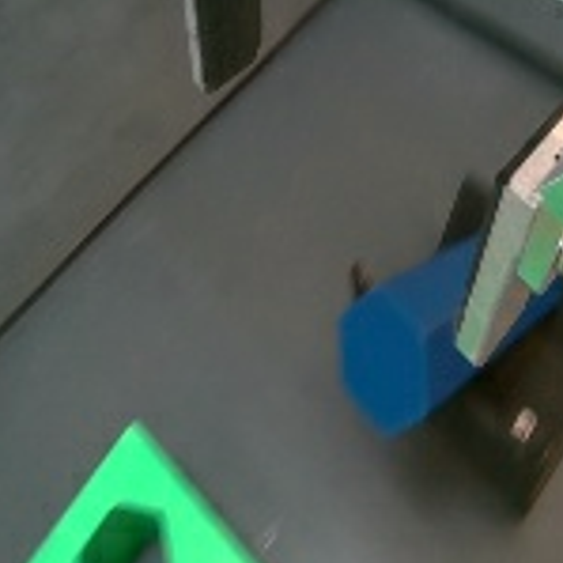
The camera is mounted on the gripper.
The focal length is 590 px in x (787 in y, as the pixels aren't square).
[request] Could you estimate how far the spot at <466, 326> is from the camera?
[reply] 12.3 centimeters
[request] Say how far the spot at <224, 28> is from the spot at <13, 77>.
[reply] 34.4 centimeters
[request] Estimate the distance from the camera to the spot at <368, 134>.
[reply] 45.4 centimeters
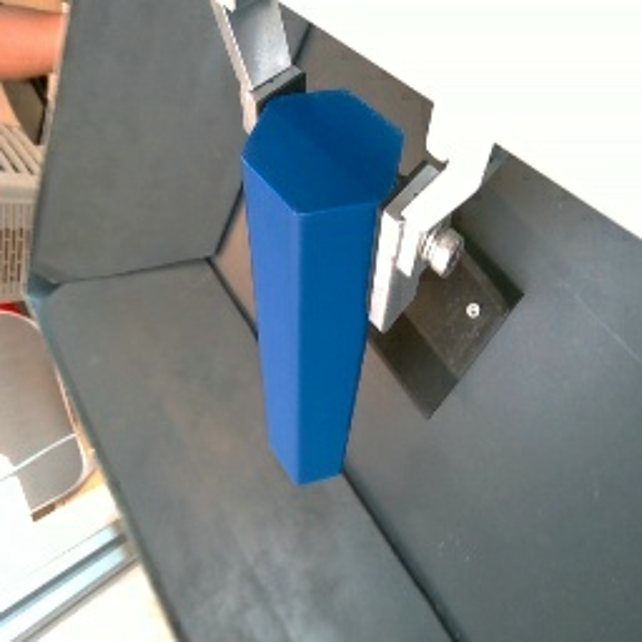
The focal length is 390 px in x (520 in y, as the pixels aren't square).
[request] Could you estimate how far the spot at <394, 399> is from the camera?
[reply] 39.3 centimeters
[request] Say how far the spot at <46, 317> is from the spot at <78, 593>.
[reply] 25.7 centimeters
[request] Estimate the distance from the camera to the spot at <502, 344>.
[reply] 33.1 centimeters
